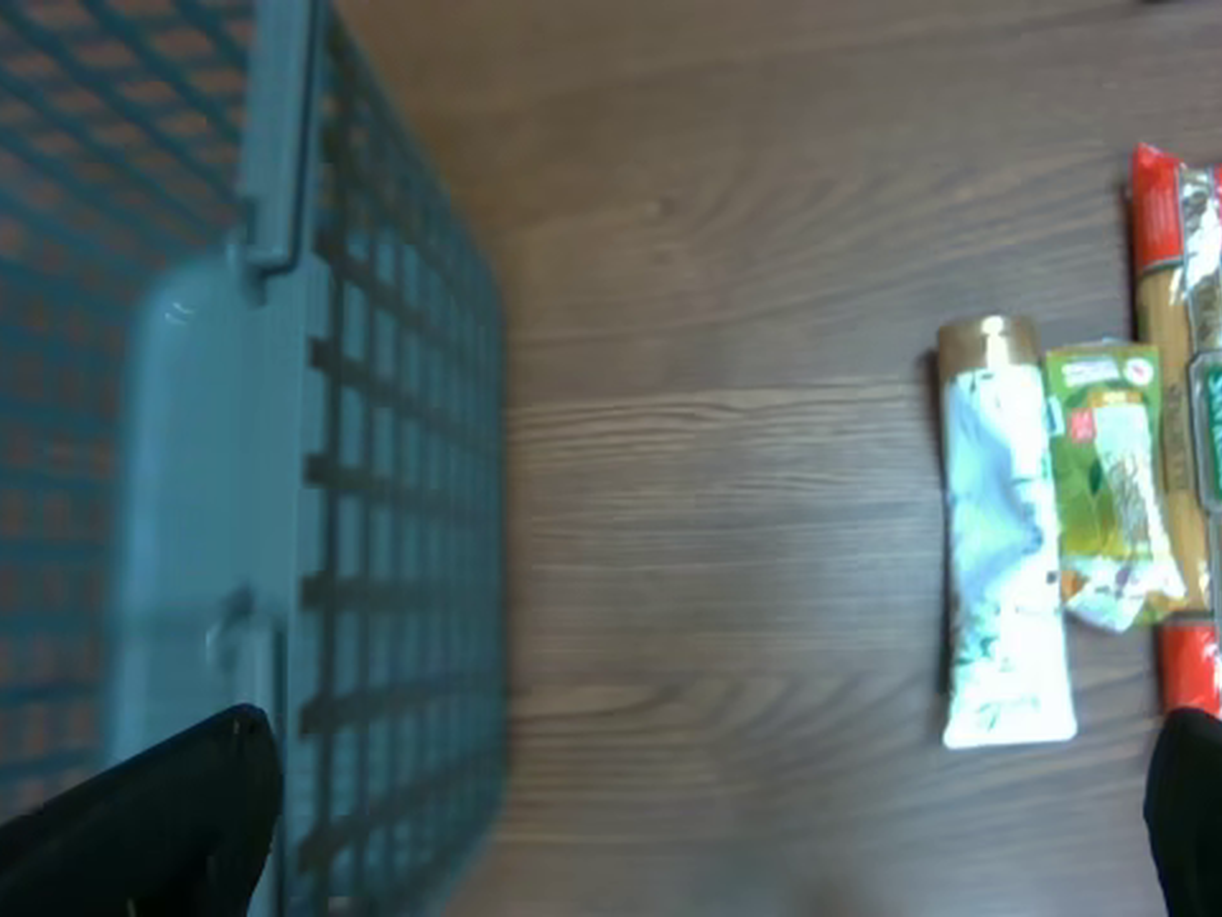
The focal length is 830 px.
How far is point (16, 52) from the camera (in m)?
0.352
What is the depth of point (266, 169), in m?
0.227
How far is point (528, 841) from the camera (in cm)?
44.7
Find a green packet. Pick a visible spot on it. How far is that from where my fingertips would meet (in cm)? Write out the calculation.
Where the fingertips would meet: pixel (689, 753), depth ≈ 9.5 cm
Green packet: pixel (1121, 571), depth ≈ 38.8 cm
Forward = object depth - fingertip depth = 38.8 - 9.5 = 29.3 cm
Right of the fingertips ≈ 20.1 cm
Down from the fingertips ≈ 1.9 cm
Distance = √(forward² + right² + down²) = √(29.3² + 20.1² + 1.9²) = 35.6 cm
